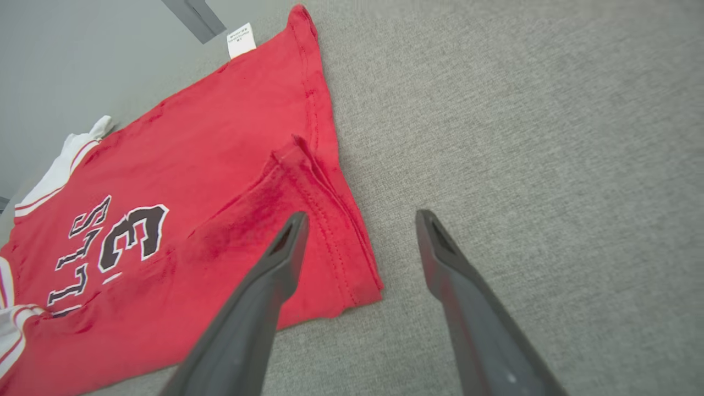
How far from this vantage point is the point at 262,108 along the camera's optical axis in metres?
0.211

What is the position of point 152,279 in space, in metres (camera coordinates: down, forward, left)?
(0.056, 0.180, 0.135)

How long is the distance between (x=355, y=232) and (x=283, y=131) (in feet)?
0.317

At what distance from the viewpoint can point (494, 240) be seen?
0.119m

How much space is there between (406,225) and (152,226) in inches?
7.42

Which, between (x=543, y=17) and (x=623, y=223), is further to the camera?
(x=543, y=17)

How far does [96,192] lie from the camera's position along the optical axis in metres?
0.257

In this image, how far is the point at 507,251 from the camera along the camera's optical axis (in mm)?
116

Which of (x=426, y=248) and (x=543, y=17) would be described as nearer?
(x=426, y=248)

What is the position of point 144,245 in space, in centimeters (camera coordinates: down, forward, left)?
(3.6, 19.6, 15.2)

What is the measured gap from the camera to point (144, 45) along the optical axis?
0.615m

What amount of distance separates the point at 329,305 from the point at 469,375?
0.271 ft

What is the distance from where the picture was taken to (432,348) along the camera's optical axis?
0.375 feet

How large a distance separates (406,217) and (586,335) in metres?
0.083

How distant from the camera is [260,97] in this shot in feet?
0.718

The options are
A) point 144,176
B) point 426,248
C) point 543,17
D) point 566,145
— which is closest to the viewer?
point 426,248

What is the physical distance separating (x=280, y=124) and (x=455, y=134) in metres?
0.119

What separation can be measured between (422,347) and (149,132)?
30.4 cm

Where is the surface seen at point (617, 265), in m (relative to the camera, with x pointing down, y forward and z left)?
(0.027, 0.100, -0.103)

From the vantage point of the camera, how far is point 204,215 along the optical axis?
18.7 cm

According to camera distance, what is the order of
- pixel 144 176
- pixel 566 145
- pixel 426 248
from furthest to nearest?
pixel 144 176 > pixel 566 145 > pixel 426 248

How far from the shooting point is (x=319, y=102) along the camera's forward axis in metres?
0.186

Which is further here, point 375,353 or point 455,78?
point 455,78
